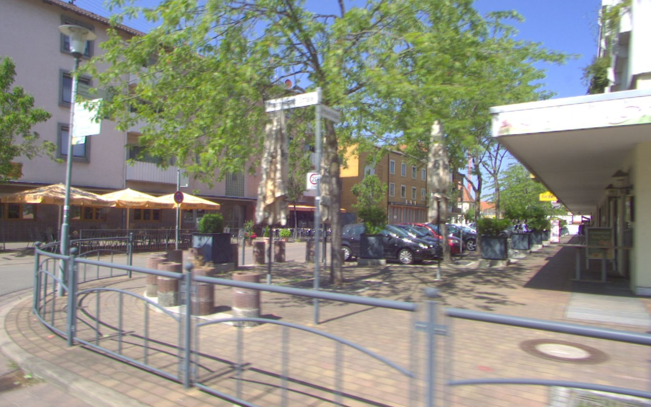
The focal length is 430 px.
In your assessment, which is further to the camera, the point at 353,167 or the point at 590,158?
the point at 353,167

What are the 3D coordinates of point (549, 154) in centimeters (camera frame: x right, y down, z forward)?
(470, -99, 928)

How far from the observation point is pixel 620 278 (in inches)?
424

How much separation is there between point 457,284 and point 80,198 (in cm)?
1431

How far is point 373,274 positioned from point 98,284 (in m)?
6.23

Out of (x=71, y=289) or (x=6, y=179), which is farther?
(x=6, y=179)

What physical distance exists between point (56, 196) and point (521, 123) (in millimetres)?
15529

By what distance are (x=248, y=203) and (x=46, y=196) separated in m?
19.2

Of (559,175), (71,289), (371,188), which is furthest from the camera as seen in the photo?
(371,188)

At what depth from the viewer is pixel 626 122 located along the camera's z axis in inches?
252

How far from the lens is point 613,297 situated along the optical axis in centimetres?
782

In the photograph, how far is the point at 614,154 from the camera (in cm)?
933

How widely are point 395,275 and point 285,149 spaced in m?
4.44

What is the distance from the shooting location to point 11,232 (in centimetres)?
2031

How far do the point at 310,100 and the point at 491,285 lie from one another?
5.71 meters

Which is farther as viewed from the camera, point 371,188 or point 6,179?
point 371,188

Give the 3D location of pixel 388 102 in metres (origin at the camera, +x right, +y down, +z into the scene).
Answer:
(1.03, -1.60, 7.10)

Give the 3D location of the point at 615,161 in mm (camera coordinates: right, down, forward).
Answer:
(6646, -932, 10224)

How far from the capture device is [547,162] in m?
10.5

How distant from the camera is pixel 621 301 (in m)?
7.43

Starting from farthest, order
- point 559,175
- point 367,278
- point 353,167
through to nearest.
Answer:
1. point 353,167
2. point 559,175
3. point 367,278

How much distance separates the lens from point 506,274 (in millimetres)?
11191

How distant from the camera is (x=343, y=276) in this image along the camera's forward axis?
9.08 meters
